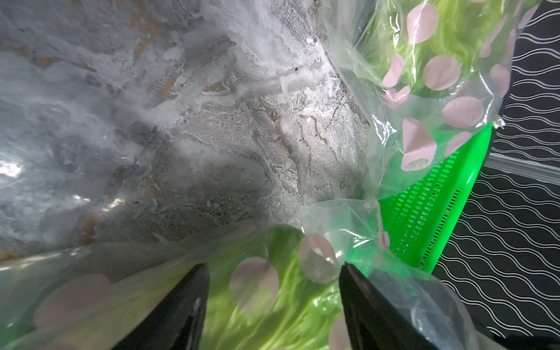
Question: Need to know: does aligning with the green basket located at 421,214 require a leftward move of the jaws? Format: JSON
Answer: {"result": false}

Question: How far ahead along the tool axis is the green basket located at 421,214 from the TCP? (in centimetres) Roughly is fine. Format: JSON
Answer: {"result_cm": 16}

